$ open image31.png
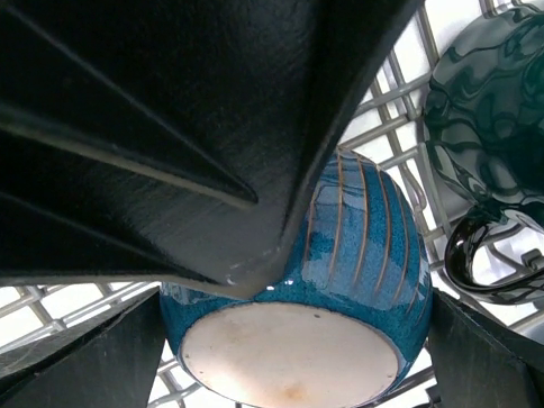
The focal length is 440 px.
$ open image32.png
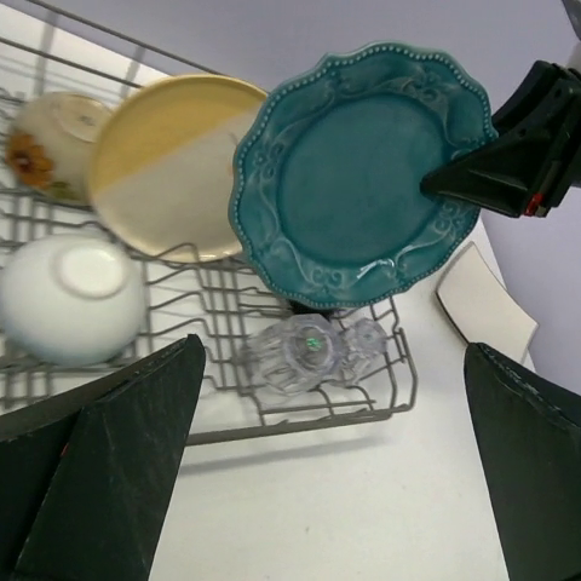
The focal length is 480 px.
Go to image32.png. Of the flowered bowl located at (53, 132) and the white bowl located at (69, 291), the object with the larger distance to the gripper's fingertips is the flowered bowl.
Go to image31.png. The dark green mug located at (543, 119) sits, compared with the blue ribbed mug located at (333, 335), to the right in the photo.
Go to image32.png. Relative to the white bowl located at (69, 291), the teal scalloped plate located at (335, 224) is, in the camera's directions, 20.5 centimetres right, 5.2 centimetres up and 1.0 centimetres forward.
